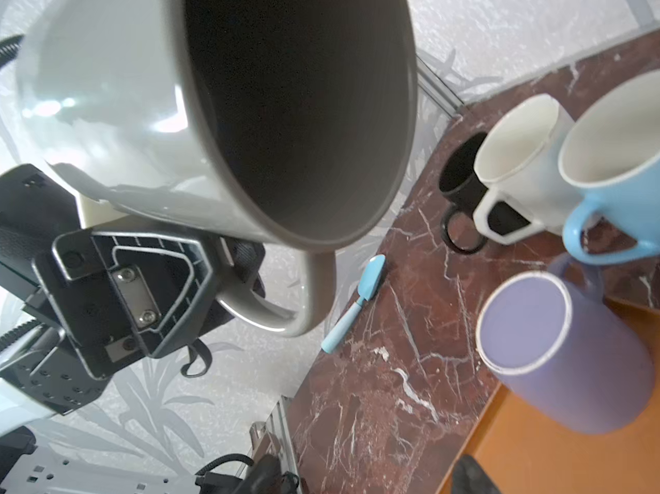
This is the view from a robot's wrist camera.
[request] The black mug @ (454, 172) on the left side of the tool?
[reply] no
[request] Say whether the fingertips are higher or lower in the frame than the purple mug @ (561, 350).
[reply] lower
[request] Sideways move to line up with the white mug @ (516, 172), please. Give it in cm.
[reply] 13.4 centimeters to the right
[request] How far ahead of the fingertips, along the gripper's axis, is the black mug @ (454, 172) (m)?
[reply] 0.385 meters
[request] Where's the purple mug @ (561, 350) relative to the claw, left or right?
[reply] right
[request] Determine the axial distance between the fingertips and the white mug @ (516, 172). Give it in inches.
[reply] 9.1 inches
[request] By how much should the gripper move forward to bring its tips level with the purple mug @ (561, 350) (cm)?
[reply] 10.6 centimeters
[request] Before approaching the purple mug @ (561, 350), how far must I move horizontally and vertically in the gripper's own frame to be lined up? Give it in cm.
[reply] 12.4 centimeters to the right; 4.9 centimeters down
